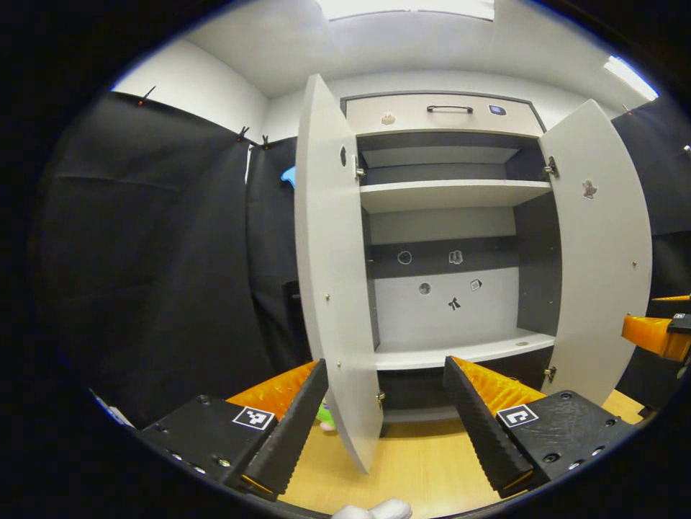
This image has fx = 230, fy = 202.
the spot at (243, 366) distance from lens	0.79 metres
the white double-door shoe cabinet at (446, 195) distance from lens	0.50 metres
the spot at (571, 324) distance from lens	0.29 metres
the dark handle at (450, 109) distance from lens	0.38 metres
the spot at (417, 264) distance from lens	0.70 metres
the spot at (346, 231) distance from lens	0.35 metres
